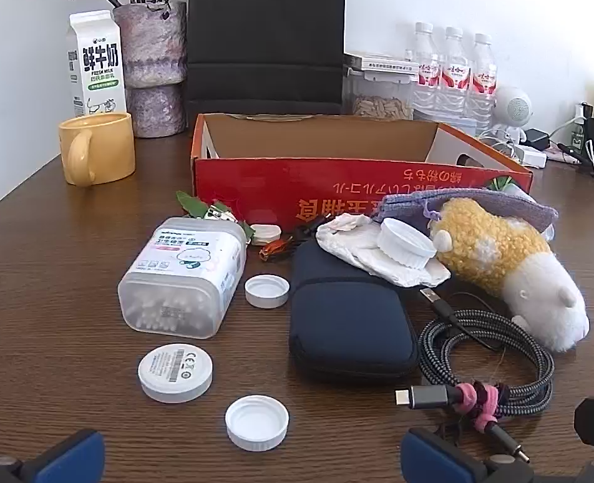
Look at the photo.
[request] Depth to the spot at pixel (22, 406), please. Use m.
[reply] The depth is 0.210 m.
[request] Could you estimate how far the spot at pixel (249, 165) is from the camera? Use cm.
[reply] Roughly 37.7 cm from the viewpoint.
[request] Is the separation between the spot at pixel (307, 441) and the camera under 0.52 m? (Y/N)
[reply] Y
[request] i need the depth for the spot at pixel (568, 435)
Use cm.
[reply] Maybe 21.3 cm.
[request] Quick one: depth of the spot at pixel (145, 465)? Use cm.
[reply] Maybe 18.7 cm.
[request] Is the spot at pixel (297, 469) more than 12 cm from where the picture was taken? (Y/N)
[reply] Y
